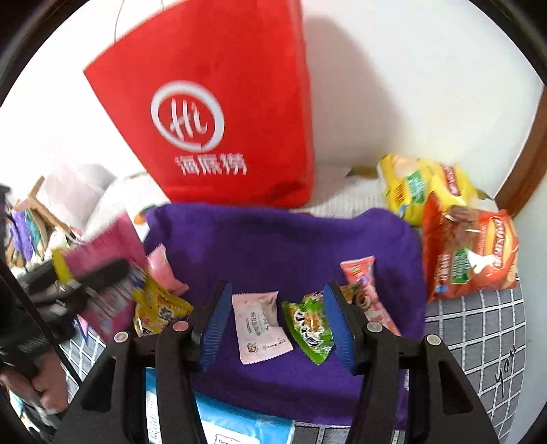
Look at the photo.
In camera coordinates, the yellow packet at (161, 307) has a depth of 187 millimetres.
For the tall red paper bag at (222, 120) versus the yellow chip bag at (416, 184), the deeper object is the yellow chip bag.
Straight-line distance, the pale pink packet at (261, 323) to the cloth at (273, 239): 102 millimetres.
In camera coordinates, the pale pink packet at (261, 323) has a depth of 189 millimetres.
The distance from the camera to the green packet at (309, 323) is 170 millimetres.
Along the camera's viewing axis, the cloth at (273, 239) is 252 millimetres out.
